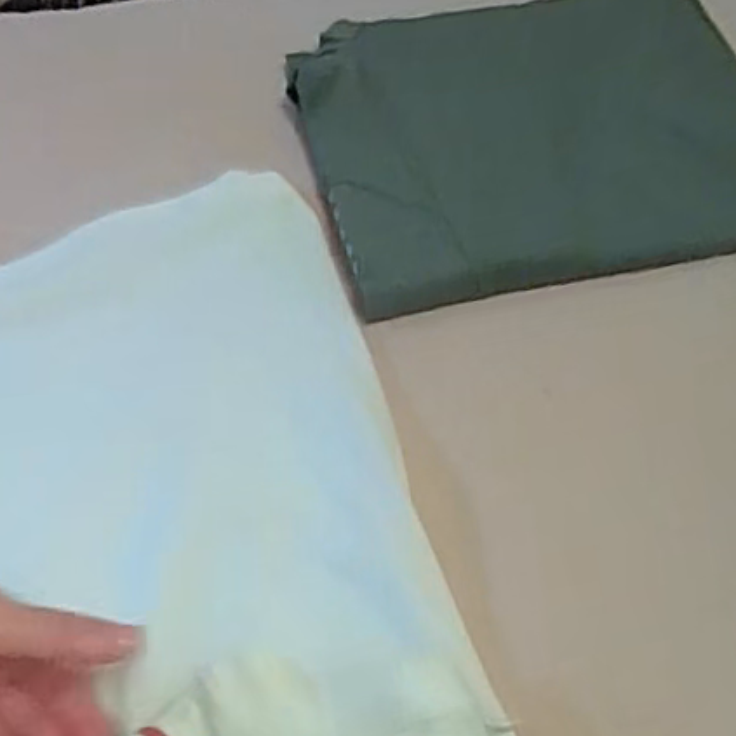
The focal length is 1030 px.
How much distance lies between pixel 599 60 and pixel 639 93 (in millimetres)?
39

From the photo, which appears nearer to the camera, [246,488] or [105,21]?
[246,488]

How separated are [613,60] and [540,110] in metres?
0.059

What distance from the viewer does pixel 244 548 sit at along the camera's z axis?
0.511 metres

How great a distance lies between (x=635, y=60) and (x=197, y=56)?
345mm

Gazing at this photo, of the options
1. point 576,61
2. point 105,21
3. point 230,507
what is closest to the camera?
point 230,507

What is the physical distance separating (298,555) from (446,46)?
31.9 centimetres

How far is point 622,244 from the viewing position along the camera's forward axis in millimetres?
538

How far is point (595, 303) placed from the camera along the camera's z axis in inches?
21.31

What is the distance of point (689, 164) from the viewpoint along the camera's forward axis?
0.545 m

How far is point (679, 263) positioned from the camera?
1.795 ft

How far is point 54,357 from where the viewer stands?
21.78 inches

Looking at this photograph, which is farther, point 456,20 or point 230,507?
point 456,20

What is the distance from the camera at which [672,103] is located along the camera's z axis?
0.568 m

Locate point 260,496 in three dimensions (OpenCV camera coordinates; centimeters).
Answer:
(-5.5, 6.5, 51.8)

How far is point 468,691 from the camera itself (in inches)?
15.74

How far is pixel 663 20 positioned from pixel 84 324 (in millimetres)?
383

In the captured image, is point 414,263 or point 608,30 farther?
point 608,30

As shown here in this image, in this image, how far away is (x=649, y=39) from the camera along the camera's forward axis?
60.2 cm

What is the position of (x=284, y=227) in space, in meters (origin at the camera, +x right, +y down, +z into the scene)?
(-0.045, -0.075, 0.549)

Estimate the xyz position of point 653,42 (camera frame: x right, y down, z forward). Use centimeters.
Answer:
(16.6, -18.9, 59.9)

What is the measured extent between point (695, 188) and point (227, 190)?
24.9cm

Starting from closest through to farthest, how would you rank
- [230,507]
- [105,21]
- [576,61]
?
[230,507]
[576,61]
[105,21]
